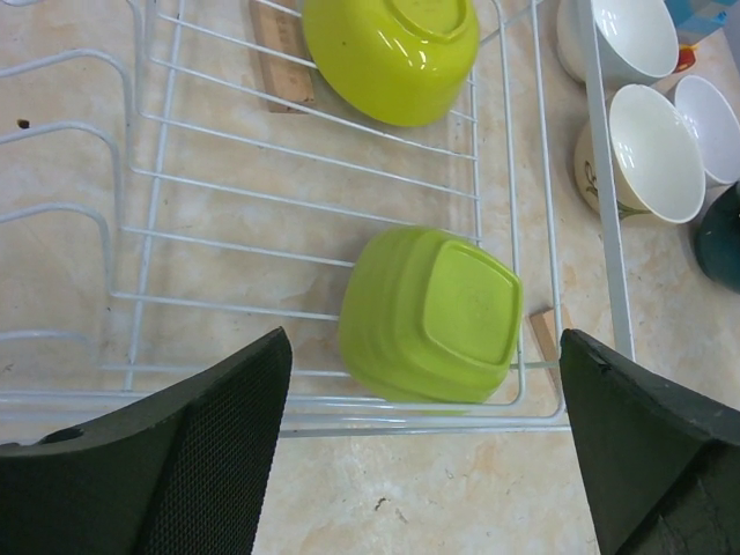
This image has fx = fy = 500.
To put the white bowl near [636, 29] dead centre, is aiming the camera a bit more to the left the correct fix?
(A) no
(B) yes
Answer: A
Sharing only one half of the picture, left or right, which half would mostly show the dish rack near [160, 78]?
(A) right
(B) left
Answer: B
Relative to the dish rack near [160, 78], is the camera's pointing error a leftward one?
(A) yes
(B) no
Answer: B
